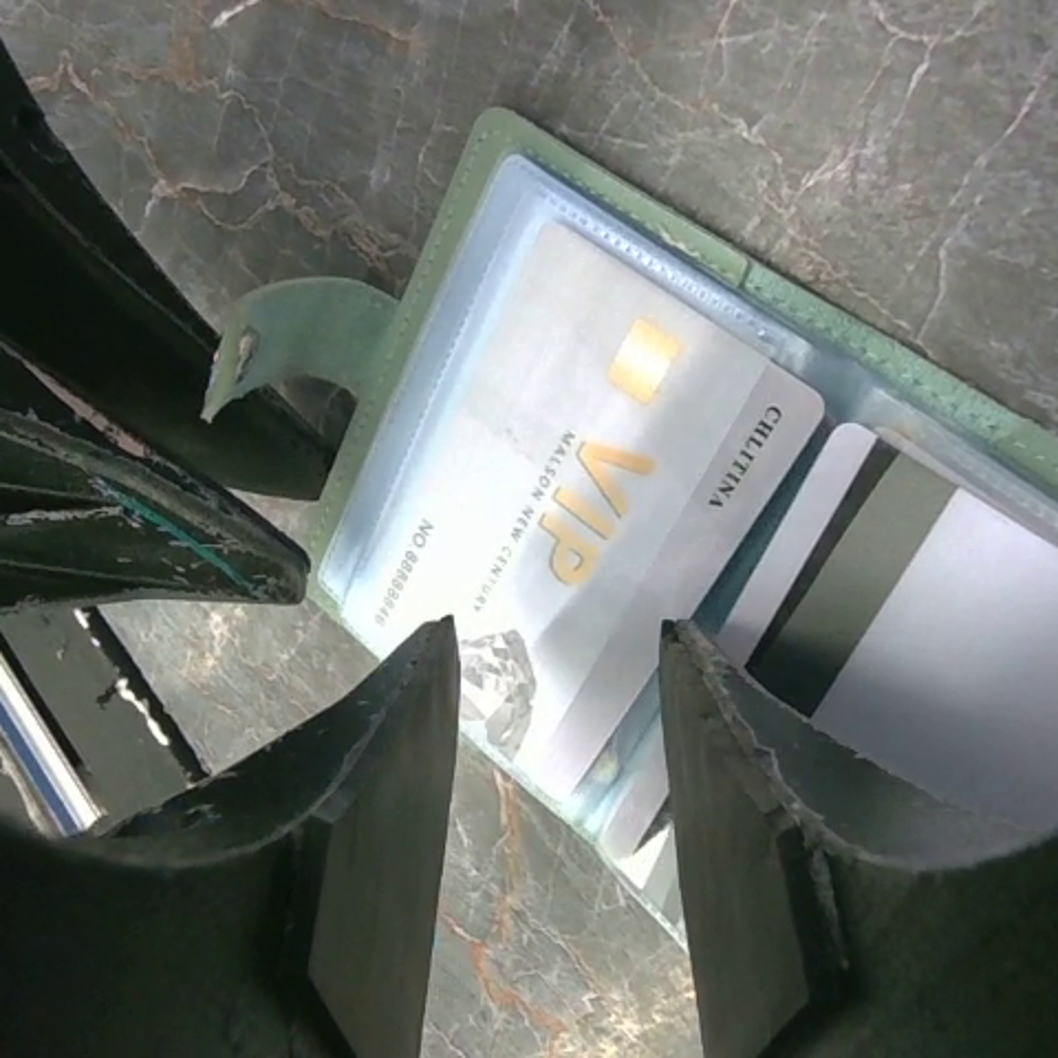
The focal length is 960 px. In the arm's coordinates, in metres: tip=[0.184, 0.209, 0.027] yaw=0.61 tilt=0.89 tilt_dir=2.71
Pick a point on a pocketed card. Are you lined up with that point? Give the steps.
Pocketed card: at (616, 430)
Spot straight below the gripper: (591, 625)
Error right in the picture ≈ 0.005 m
Error up in the picture ≈ 0.032 m
Picture right, in the arm's axes = (cos(yaw), sin(yaw)) = (cos(0.61), sin(0.61)) = (0.820, 0.573)
Picture up, in the arm's axes = (-sin(yaw), cos(yaw)) = (-0.573, 0.820)
Move = error right * picture right + error up * picture up = 0.005 * (0.820, 0.573) + 0.032 * (-0.573, 0.820) = (-0.014, 0.029) m
New position = tip + move = (0.184, 0.209) + (-0.014, 0.029) = (0.170, 0.238) m
Length of the move = sqrt((-0.014)^2 + 0.029^2) = 0.032 m
Lined up (within 0.02 m)? 0.032 >= 0.02, so no
